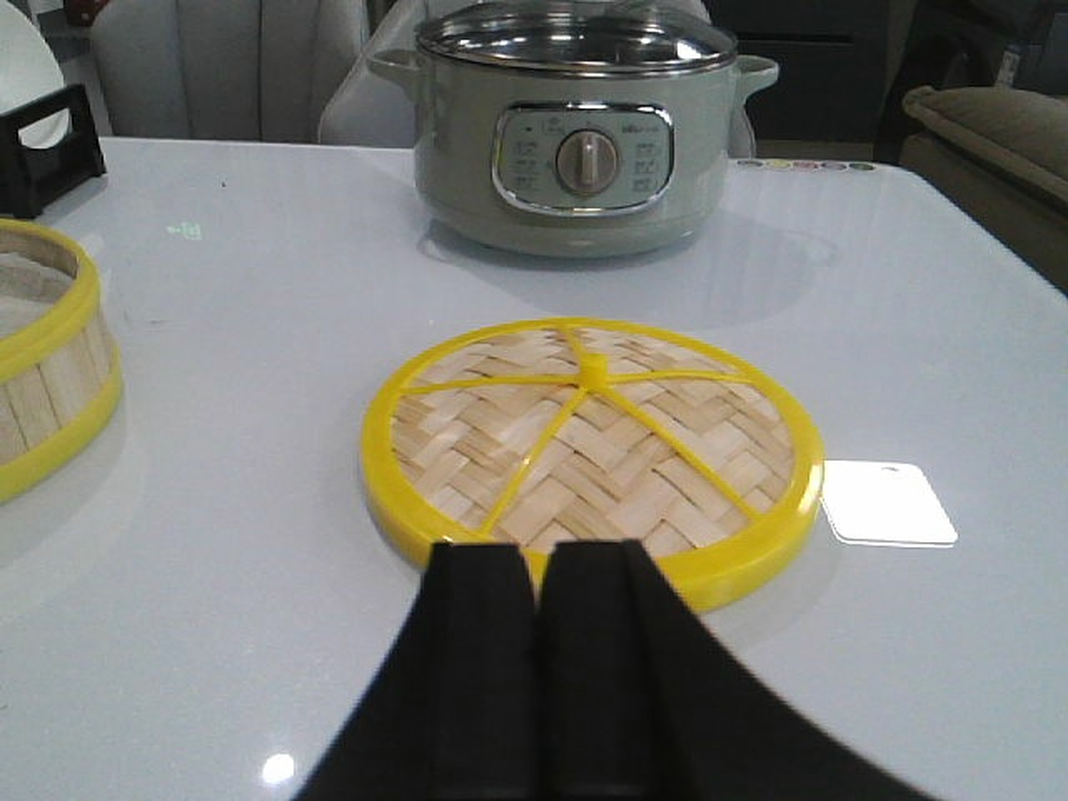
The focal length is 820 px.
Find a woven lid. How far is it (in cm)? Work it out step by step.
Location: (536, 434)
Edges: (366, 417), (818, 491)
Apparent span = √((818 − 366)² + (491 − 417)²) = 458 px
Real span ≈ 21.0 cm
Distance = focal length × real span ÷ apparent span = 820 × 21.0 ÷ 458 = 37.6 cm
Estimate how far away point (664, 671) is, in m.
0.083
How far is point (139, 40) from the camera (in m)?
1.424
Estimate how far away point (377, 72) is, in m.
0.611
